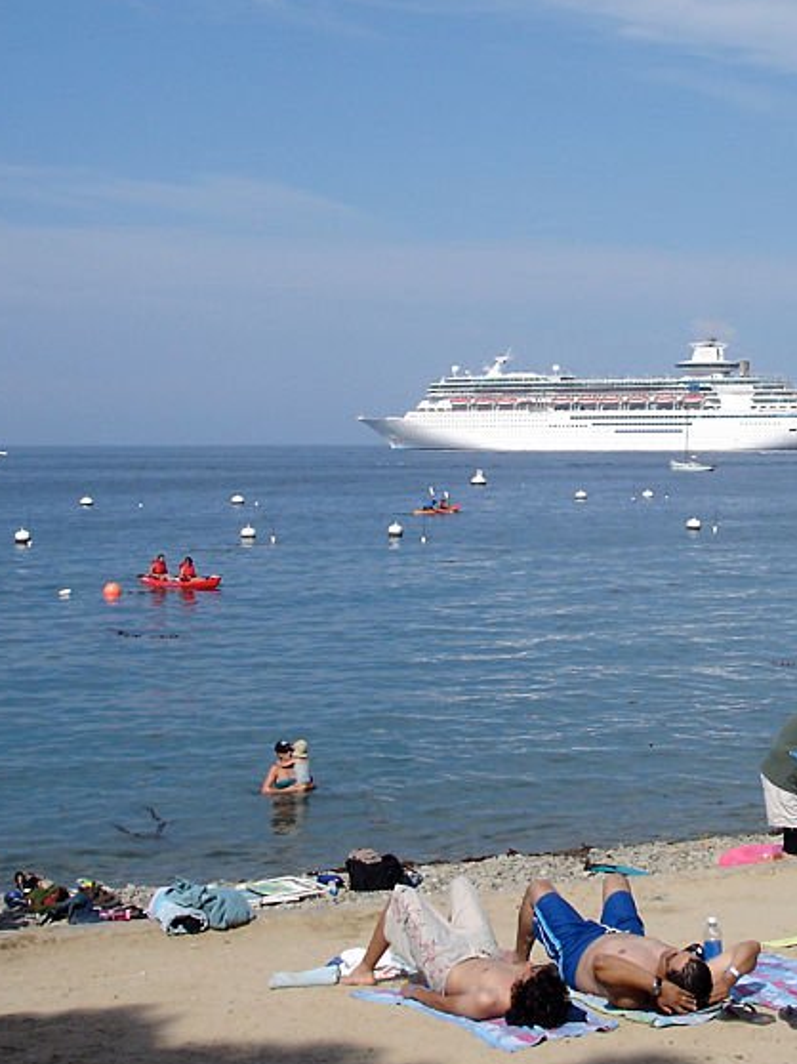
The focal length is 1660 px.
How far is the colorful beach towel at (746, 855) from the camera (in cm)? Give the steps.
Endpoints: (716, 861), (780, 850)
Actual size ≈ 37.8 cm
Size in the image = √((780 - 716)² + (861 - 850)²) = 65 px
Distance from the camera = focal length · actual size / size in the image = 1660 · 37.8 / 65 = 965.4 cm
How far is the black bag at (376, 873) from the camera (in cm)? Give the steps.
Endpoints: (343, 873), (409, 867)
Actual size ≈ 34.7 cm
Size in the image = √((409 - 343)² + (873 - 867)²) = 66 px
Distance from the camera = focal length · actual size / size in the image = 1660 · 34.7 / 66 = 872.8 cm
